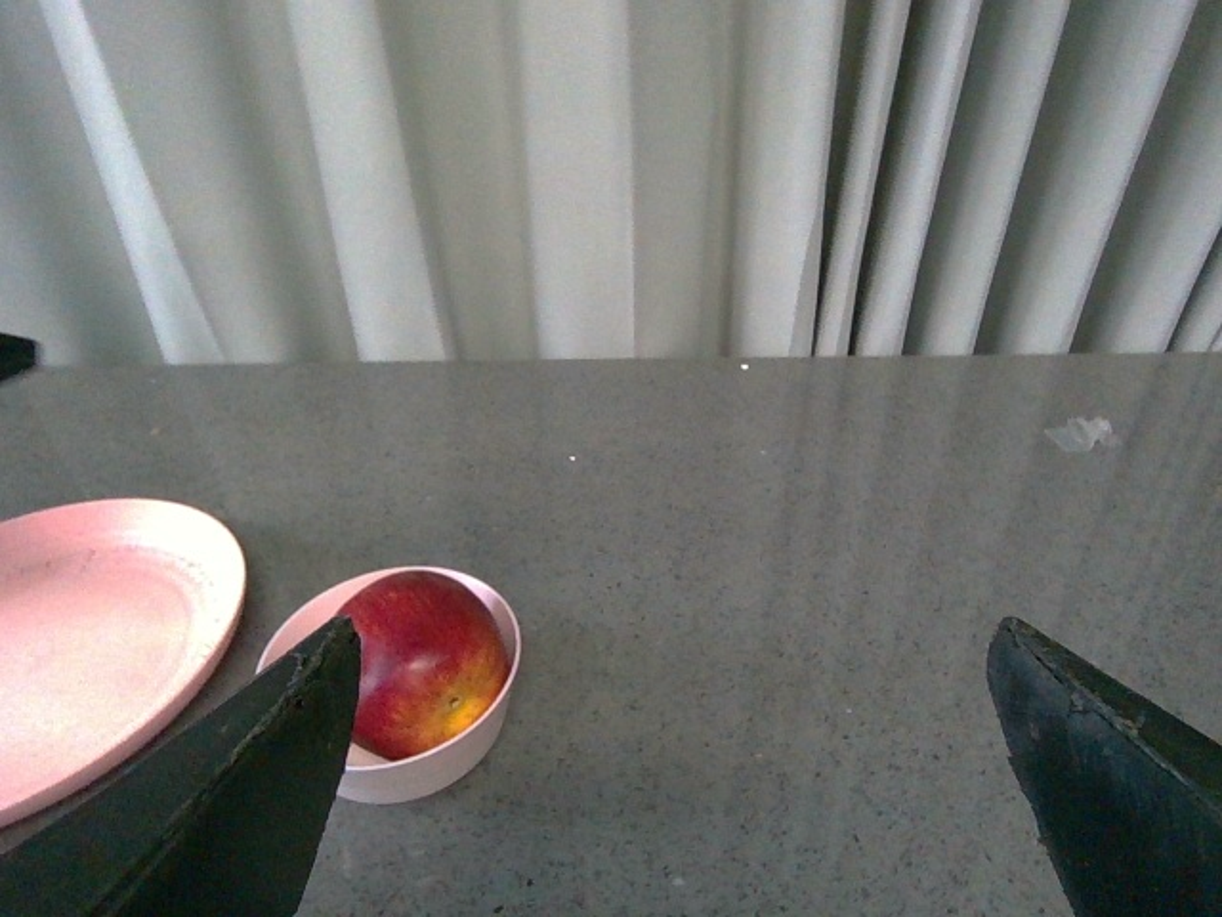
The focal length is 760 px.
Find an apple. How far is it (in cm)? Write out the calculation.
Position in the image: (434, 660)
Endpoints: (415, 571), (437, 743)
Apparent span = √((437 - 415)² + (743 - 571)²) = 173 px
True span ≈ 7.5 cm
Depth = focal length × true span / apparent span = 760 × 7.5 / 173 = 32.9 cm
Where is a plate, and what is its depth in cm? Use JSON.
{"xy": [121, 591], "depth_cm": 44.5}
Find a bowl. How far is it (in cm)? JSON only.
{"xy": [379, 782], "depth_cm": 31.8}
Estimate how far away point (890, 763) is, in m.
0.35
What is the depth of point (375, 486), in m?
0.54
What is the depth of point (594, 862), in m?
0.31
